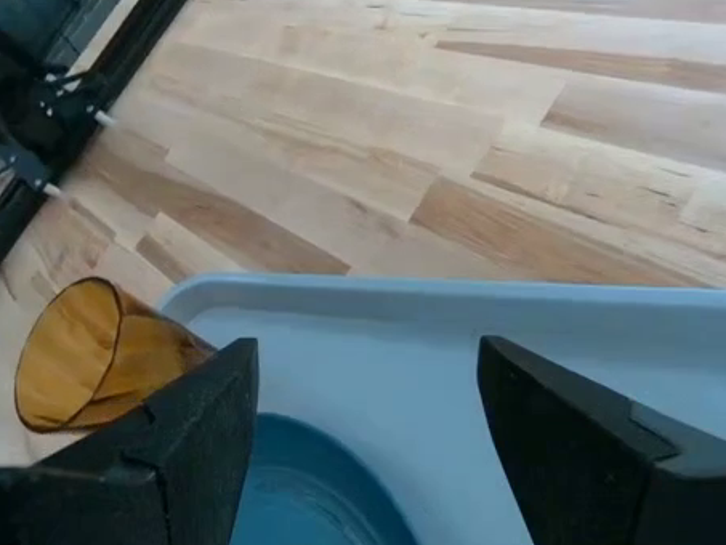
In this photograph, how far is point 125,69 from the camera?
633mm

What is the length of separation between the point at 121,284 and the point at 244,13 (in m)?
0.327

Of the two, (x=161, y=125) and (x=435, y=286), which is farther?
(x=161, y=125)

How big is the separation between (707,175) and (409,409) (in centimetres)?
19.9

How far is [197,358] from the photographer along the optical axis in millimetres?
322

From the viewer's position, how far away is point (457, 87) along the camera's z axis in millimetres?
382

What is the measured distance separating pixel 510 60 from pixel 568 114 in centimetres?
6.8

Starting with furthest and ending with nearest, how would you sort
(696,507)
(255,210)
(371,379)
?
1. (255,210)
2. (371,379)
3. (696,507)

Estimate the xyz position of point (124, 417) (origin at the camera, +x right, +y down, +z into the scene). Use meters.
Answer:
(-0.032, 0.019, 0.067)

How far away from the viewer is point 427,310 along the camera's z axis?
0.308m

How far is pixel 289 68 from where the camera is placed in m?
0.486

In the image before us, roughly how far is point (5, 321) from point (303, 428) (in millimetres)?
437

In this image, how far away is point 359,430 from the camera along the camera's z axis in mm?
308

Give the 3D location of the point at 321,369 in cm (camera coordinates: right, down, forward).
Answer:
(-2.7, 6.3, 33.6)

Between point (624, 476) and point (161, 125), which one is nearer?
point (624, 476)

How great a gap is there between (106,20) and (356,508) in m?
0.773

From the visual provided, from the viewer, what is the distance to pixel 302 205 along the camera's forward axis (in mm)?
406

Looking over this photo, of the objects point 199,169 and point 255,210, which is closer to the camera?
point 255,210

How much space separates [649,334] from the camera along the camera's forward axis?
10.07 inches

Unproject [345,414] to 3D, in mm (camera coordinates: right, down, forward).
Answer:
(-11, 86, 316)

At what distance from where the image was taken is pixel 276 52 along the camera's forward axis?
507mm

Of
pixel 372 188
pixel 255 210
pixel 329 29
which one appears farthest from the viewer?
pixel 329 29

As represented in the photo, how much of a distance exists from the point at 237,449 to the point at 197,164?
0.450 meters
